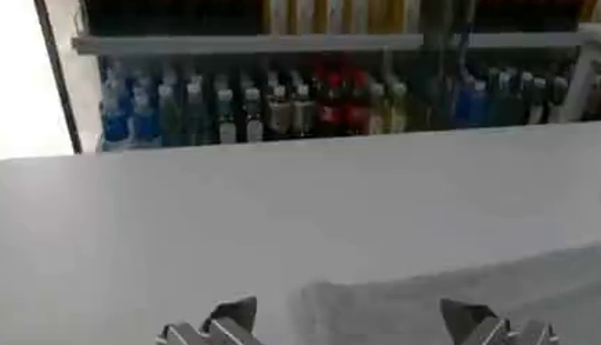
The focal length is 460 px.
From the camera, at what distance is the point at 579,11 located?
1.347 metres

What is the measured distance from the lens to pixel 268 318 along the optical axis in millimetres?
293

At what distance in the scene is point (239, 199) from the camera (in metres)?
0.413

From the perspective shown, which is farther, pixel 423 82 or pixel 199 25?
pixel 423 82

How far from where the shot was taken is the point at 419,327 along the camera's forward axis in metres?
0.286

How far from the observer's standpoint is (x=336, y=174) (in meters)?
0.453

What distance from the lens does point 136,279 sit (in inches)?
12.71

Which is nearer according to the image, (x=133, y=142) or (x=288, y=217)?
(x=288, y=217)

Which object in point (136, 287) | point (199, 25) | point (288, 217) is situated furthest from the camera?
point (199, 25)

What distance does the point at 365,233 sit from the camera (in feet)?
1.218

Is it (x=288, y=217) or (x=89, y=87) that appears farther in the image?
(x=89, y=87)

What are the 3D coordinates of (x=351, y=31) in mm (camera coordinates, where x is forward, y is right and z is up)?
(1231, 138, 376)

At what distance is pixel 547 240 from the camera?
36.6 centimetres

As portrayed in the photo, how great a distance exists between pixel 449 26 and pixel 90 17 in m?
0.883

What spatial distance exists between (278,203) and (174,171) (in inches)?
4.53

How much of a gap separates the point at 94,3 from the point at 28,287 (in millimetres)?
959

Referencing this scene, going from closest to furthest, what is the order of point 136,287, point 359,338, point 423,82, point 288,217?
point 359,338 < point 136,287 < point 288,217 < point 423,82

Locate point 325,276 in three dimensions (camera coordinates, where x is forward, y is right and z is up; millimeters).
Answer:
(327, 18, -76)

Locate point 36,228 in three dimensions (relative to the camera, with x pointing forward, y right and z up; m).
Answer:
(0.372, -0.210, -0.045)

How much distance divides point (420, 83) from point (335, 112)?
268 mm

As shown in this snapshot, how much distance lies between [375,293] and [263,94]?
1.023 meters

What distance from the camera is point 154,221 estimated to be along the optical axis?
0.383 meters

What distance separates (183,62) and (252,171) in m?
0.970
